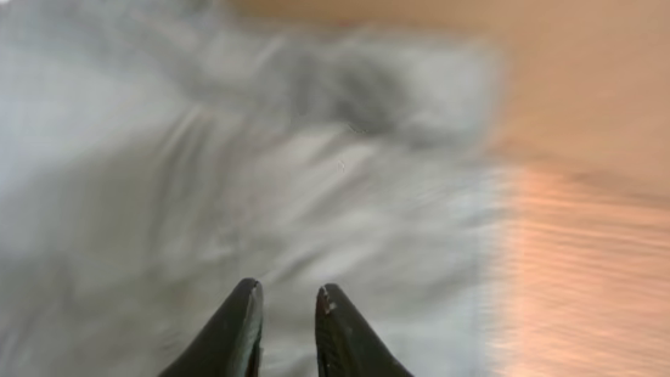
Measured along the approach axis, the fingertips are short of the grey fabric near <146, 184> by 12.6 cm.
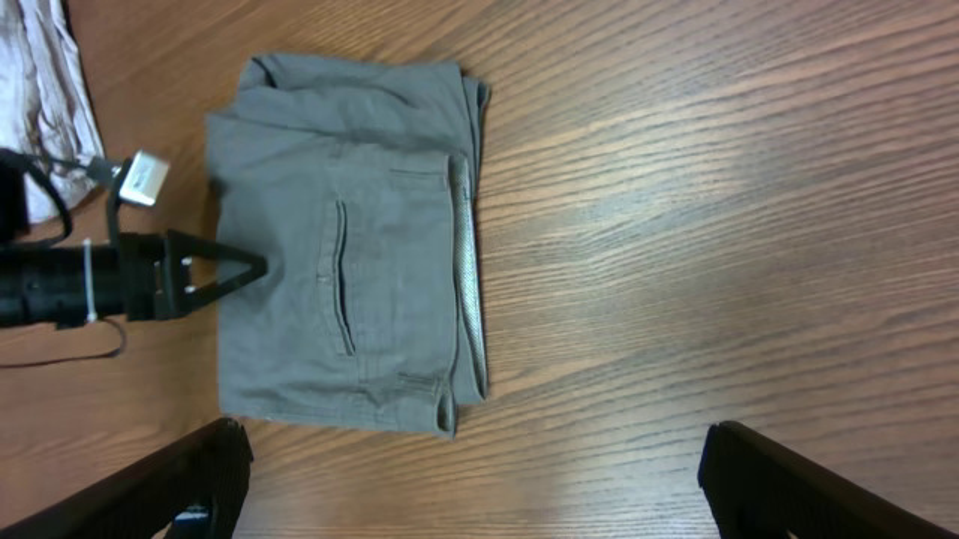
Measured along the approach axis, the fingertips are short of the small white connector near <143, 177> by 28.9 cm.
